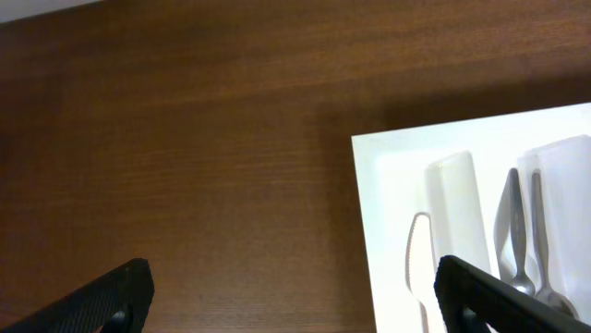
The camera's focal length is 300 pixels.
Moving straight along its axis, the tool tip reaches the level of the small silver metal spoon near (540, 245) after 0.14 m.
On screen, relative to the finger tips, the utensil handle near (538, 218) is higher.
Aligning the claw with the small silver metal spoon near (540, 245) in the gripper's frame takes 0.22 m right and 0.11 m down.
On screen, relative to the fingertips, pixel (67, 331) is lower.
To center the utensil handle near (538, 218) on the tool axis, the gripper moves 0.22 m right and 0.09 m down.
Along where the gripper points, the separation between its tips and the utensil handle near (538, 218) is 0.15 m.
